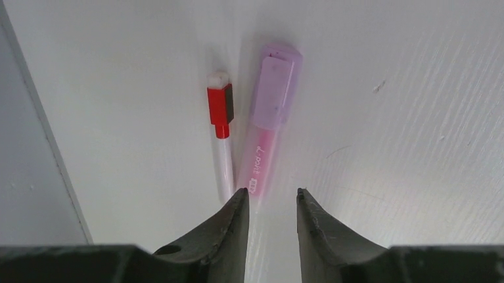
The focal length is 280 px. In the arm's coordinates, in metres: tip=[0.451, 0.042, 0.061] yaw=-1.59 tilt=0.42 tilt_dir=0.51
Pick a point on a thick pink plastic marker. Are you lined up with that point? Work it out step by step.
Thick pink plastic marker: pixel (281, 57)
Where the gripper would land: (289, 150)
Offset right in the picture ≈ -0.004 m
Offset up in the picture ≈ 0.061 m
Picture right, in the arm's axes = (cos(yaw), sin(yaw)) = (cos(-1.59), sin(-1.59)) = (-0.019, -1.000)
Picture up, in the arm's axes = (-sin(yaw), cos(yaw)) = (1.000, -0.019)
Move = offset right × picture right + offset up × picture up = -0.004 × (-0.019, -1.000) + 0.061 × (1.000, -0.019) = (0.061, 0.003) m
Goal = tip + move = (0.451, 0.042) + (0.061, 0.003) = (0.512, 0.045) m
Distance to move = √(0.061² + 0.003²) = 0.061 m
Lined up (within 0.02 m)? 0.061 ≥ 0.02, so no
